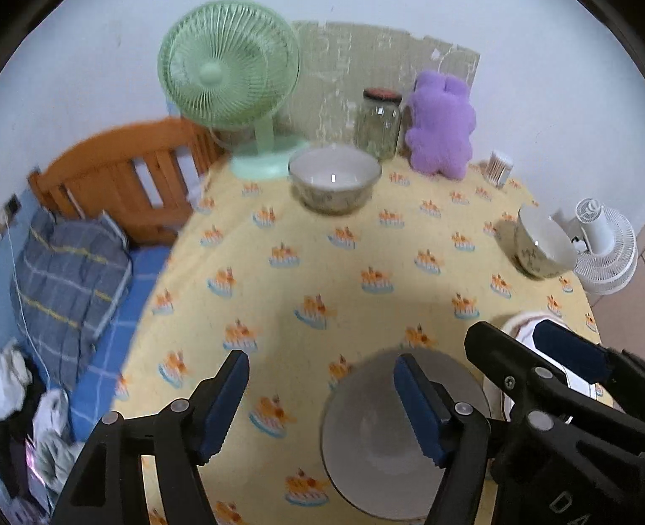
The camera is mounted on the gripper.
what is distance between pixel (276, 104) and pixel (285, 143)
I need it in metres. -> roughly 0.167 m
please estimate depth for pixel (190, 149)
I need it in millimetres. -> I'd say 521 mm.
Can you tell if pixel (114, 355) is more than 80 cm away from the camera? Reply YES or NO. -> NO
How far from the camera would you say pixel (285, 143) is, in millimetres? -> It's about 479 mm away.
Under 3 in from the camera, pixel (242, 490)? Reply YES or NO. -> NO
